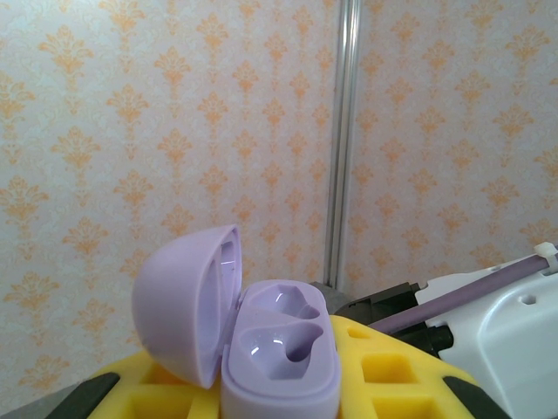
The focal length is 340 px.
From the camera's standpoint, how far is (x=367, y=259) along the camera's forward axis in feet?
2.731

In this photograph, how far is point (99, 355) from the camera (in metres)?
0.528

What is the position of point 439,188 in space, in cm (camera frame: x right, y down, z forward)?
(33.1, -4.4, 68.4)

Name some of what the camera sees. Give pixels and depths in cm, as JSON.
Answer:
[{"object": "open lilac case", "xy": [279, 349], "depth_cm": 6.7}]

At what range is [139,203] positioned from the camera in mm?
531

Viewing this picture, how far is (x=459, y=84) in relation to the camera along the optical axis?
24.80 inches

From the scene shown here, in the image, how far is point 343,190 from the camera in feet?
2.730

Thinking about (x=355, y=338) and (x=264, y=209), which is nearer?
(x=355, y=338)

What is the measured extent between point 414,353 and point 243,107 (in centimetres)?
60.8

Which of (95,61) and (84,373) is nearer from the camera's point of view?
(95,61)

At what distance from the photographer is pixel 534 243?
58.2 centimetres

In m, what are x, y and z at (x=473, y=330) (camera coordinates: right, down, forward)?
(0.083, 0.050, 0.141)

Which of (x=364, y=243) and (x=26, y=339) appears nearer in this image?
(x=26, y=339)

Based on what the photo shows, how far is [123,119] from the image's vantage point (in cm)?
49.0

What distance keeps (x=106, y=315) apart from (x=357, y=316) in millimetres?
464

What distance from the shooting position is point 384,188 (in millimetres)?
770

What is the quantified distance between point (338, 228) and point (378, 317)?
0.679 metres

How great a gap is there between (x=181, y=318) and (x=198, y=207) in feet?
1.854
